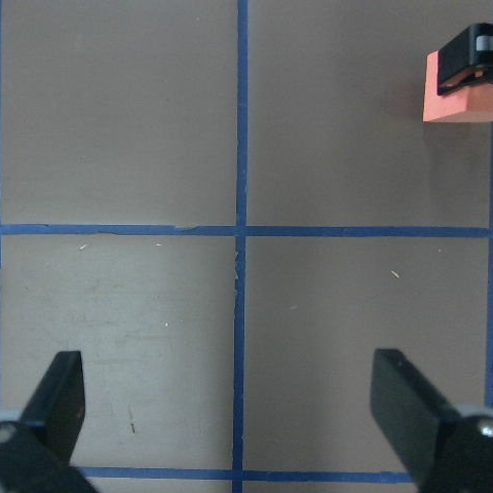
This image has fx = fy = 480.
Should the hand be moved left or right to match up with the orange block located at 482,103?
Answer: Right.
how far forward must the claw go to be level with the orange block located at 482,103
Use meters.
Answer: Approx. 0.257 m.
